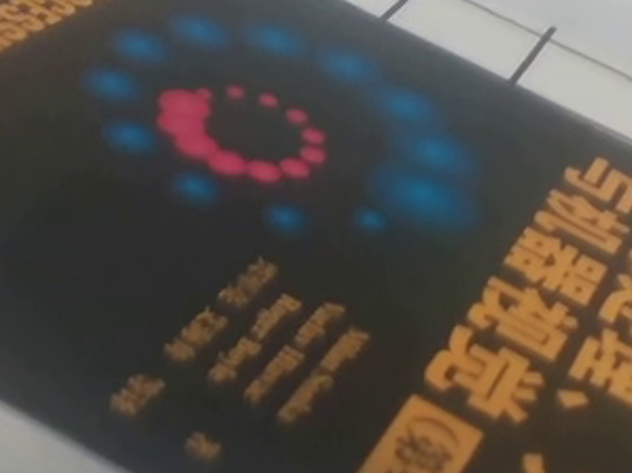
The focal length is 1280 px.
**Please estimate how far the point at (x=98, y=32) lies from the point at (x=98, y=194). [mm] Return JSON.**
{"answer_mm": 62}

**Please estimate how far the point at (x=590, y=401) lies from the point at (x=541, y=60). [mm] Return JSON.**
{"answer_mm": 209}

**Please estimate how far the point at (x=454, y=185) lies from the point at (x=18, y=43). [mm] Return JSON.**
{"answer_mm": 101}

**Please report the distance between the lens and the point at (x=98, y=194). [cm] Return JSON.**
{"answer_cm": 25.3}

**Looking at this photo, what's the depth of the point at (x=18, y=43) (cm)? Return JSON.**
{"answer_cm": 28.8}

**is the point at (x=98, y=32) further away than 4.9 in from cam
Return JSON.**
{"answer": true}

